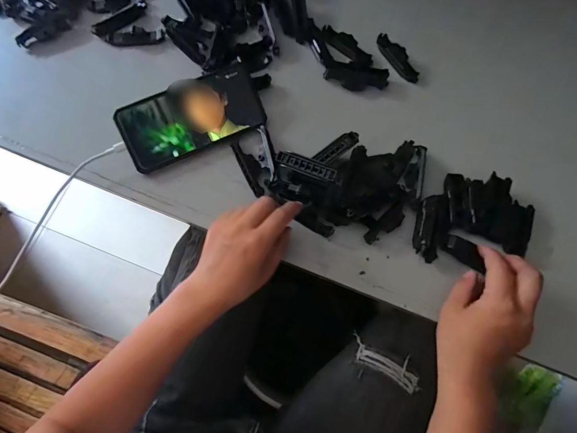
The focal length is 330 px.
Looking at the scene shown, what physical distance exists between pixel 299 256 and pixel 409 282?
0.125 meters

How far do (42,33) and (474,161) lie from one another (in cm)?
59.0

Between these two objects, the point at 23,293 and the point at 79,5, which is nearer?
the point at 79,5

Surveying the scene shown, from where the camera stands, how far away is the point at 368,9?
48.4cm

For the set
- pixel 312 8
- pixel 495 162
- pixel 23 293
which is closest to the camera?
pixel 495 162

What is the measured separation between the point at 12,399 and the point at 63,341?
11.6 centimetres

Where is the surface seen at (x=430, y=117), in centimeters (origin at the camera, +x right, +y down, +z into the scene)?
(17.6, -12.5, 43.9)

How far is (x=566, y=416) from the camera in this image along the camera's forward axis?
780mm

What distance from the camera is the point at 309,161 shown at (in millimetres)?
383

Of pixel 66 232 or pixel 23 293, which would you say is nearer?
pixel 23 293

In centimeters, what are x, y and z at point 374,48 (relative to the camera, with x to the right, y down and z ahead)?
(11.3, -22.6, 46.0)

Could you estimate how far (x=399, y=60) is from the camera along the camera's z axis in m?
0.460

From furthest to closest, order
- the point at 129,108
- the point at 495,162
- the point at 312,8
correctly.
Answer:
1. the point at 312,8
2. the point at 495,162
3. the point at 129,108

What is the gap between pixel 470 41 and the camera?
472 mm

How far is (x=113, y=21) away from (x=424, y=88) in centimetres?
43.0

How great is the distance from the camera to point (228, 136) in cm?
40.3

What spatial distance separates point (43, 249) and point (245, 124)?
0.841 meters

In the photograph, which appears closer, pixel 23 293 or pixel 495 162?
pixel 495 162

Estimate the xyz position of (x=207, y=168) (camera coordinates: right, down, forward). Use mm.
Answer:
(-100, -59, 396)

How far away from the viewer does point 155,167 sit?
387 mm

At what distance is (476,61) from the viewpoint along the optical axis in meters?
0.466

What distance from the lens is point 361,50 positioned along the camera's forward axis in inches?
18.07

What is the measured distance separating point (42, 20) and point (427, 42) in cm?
52.5
